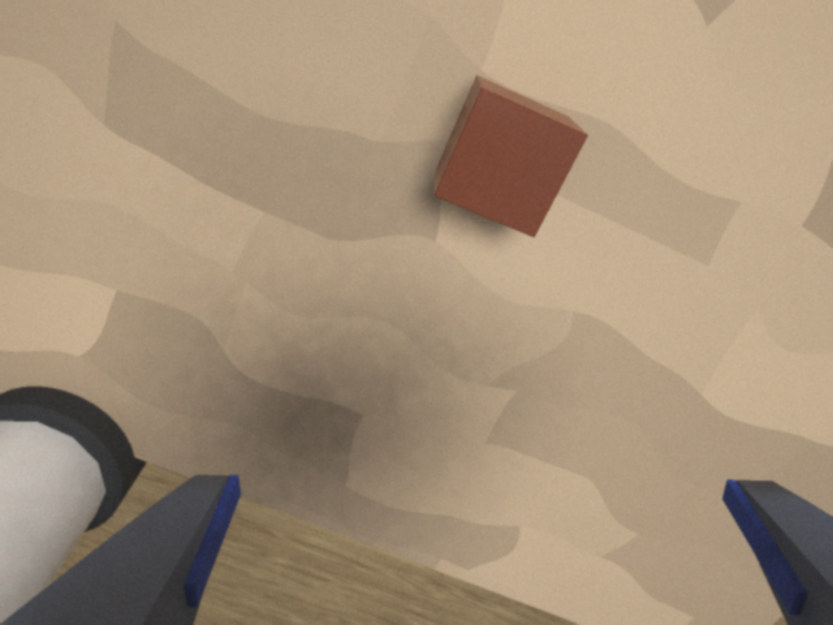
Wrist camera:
| EE-frame vertical error the block seen at (506,156) | Up 0.031 m |
| EE-frame vertical error pixel (741,147) | Up 0.026 m |
| the block seen at (506,156) range from camera | 0.242 m |
